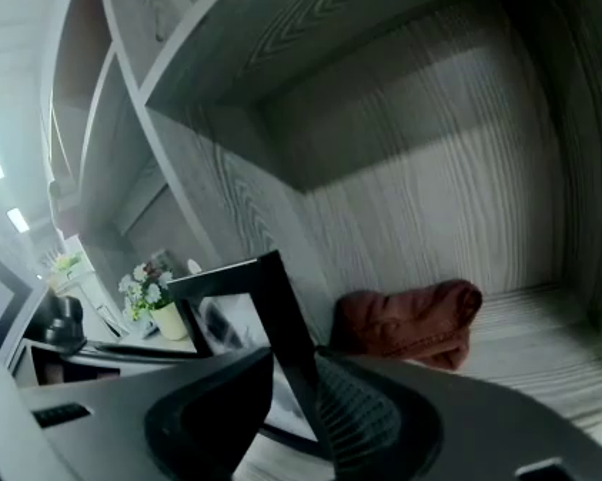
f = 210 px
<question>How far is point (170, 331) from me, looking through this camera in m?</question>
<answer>Point (170, 331) sits 0.403 meters from the camera.</answer>
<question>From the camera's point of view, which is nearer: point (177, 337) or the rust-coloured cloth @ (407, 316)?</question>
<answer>Comparing point (177, 337) and the rust-coloured cloth @ (407, 316), the smaller distance from the camera belongs to the rust-coloured cloth @ (407, 316).</answer>
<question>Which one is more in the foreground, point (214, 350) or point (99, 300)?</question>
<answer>Of point (214, 350) and point (99, 300), nearest the camera position is point (214, 350).</answer>
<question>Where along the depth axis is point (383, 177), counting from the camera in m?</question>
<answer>The estimated depth of point (383, 177) from the camera is 0.191 meters.</answer>
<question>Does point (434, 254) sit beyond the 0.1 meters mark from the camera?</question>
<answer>Yes.</answer>
